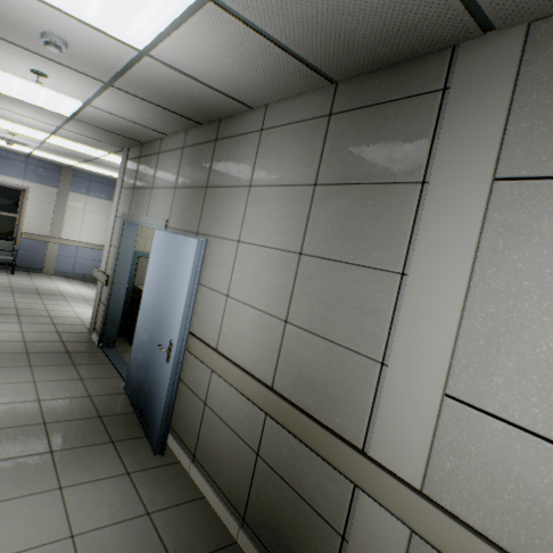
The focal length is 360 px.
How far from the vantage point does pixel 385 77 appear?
2.14 metres

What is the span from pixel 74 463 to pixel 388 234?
313 cm

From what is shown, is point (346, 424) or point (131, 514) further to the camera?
point (131, 514)

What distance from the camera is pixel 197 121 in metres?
3.90

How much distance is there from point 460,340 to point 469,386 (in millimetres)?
197

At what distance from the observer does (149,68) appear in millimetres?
2838

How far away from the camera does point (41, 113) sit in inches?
197

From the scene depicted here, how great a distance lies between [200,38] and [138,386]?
346 cm

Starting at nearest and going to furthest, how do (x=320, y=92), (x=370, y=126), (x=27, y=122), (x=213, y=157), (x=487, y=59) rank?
(x=487, y=59) → (x=370, y=126) → (x=320, y=92) → (x=213, y=157) → (x=27, y=122)

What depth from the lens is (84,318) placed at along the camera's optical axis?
24.3 ft

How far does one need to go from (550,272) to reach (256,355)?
76.1 inches

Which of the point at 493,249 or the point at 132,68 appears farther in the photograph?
the point at 132,68

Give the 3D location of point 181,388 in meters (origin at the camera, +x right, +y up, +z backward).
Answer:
(-0.94, -1.10, -3.64)

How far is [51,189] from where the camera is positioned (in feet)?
35.5

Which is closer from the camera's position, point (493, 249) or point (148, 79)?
point (493, 249)

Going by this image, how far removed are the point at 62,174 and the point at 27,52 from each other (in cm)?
902

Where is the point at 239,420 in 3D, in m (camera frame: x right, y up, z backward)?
(-0.28, -1.11, -2.85)

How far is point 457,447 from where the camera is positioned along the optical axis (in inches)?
63.5

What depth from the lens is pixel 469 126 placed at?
5.57 ft

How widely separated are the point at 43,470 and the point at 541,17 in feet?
13.9

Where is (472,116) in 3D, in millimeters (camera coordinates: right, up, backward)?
(928, 758, -1691)

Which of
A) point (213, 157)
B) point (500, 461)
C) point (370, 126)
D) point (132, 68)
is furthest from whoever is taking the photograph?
point (213, 157)

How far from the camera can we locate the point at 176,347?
3.34 metres
